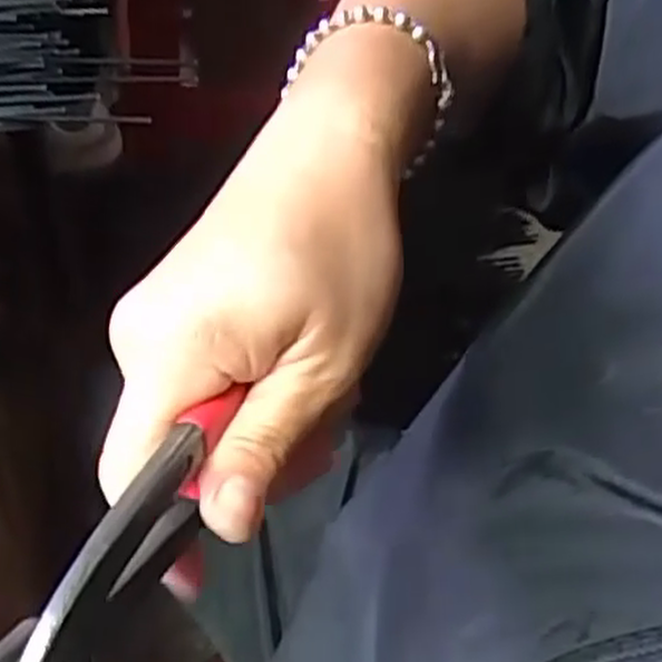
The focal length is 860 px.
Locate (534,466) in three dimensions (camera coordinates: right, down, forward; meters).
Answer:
(0.066, 0.046, 0.292)

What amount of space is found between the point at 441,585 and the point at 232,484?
156mm

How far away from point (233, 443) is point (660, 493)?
0.415 feet

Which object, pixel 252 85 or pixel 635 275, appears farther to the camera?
pixel 252 85

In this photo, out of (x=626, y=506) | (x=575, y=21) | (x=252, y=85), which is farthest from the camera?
(x=252, y=85)

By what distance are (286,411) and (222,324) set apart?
28 mm

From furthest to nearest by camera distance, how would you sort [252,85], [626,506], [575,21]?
1. [252,85]
2. [575,21]
3. [626,506]

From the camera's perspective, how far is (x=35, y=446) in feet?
3.47

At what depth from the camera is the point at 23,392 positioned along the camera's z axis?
3.439 feet

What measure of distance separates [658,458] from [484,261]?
119.0 cm

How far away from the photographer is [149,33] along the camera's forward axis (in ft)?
4.32

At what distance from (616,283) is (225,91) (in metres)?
1.31

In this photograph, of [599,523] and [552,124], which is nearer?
[599,523]

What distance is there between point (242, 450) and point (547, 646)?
0.12 metres

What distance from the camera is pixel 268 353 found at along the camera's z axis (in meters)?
0.21

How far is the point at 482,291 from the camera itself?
1441mm

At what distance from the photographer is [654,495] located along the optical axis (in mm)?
256

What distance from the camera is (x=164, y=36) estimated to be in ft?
4.37

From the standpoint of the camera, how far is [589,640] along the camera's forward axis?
247 millimetres

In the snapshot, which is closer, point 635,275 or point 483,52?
point 635,275

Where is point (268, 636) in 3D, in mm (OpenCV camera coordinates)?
(-35, 168, 459)

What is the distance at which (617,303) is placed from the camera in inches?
11.10

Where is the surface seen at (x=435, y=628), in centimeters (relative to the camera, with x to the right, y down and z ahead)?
(4.0, 11.6, 33.4)
